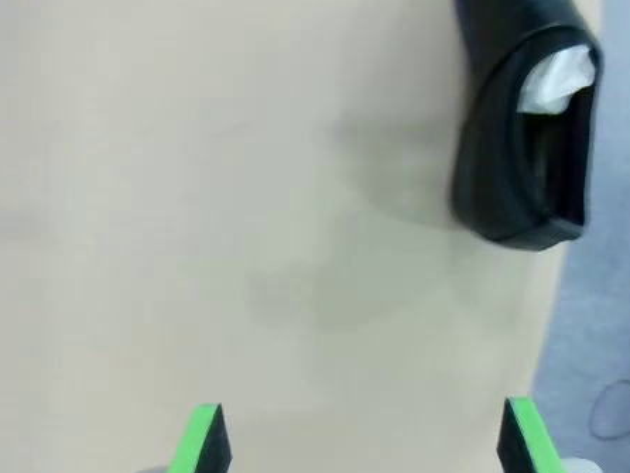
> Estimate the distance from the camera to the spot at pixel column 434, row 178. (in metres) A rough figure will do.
0.34 m.
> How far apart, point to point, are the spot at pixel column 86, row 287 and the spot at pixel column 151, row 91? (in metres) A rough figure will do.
0.13 m.
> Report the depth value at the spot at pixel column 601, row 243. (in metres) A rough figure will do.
1.37 m.
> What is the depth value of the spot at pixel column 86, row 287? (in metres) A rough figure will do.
0.31 m.
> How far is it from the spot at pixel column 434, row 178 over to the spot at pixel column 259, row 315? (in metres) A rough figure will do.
0.15 m.
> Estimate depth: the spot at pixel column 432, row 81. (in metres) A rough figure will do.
0.33 m.
